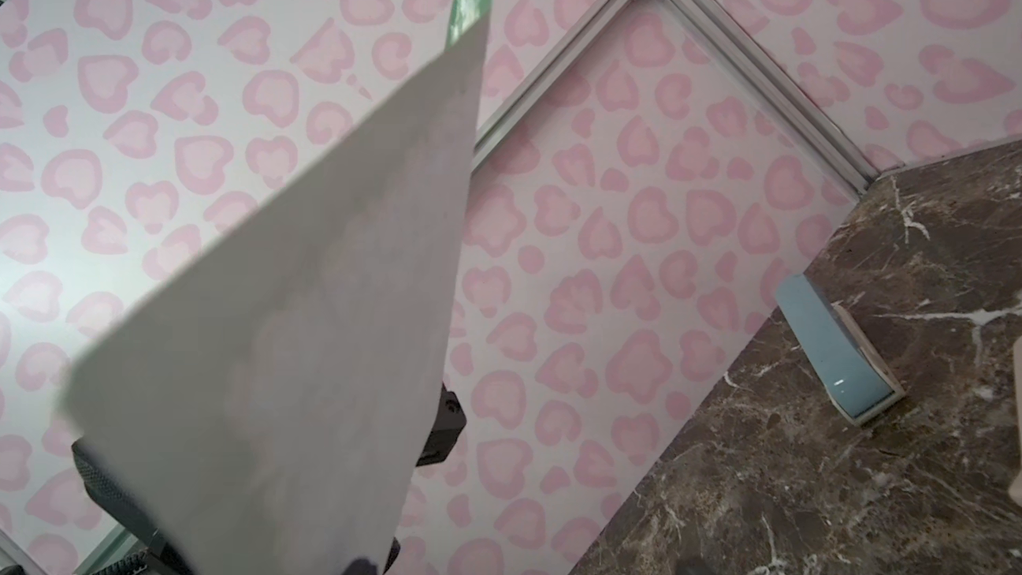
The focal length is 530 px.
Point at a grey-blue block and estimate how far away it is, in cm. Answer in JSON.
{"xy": [834, 345], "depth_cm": 40.2}
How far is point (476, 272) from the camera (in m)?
0.689
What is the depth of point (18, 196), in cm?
64.8
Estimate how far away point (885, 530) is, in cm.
32.3
